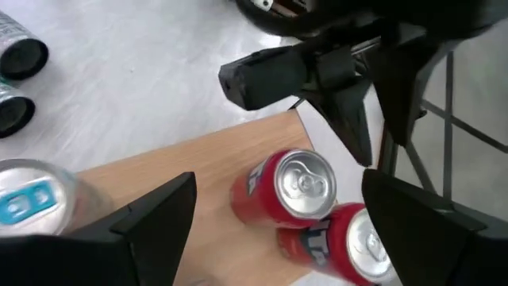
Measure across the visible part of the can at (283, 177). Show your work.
Physical span ≈ 6.1 cm
Endpoints: (283, 150), (283, 226)
Apparent span = 226 - 150 = 76 px
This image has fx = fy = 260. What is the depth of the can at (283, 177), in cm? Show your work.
Depth = focal length * physical span / apparent span = 260 * 6.1 / 76 = 20.9 cm
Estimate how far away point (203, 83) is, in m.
0.379
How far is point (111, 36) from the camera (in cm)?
35.1
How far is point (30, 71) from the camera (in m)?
0.298
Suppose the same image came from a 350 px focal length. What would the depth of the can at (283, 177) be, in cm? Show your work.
Depth = focal length * physical span / apparent span = 350 * 6.1 / 76 = 28.1 cm
